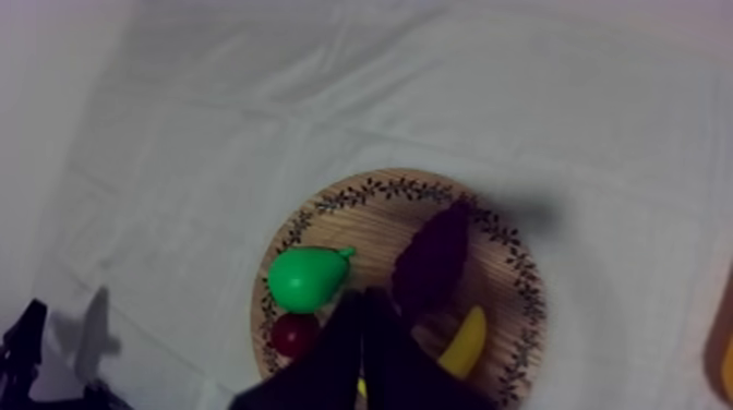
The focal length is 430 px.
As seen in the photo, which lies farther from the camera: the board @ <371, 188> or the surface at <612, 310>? The board @ <371, 188>.
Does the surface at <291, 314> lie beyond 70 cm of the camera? Nope.
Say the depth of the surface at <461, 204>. 41.5 cm.
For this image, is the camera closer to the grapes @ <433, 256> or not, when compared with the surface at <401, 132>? Yep.
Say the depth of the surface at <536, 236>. 39.8 cm.
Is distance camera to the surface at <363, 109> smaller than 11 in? Nope.
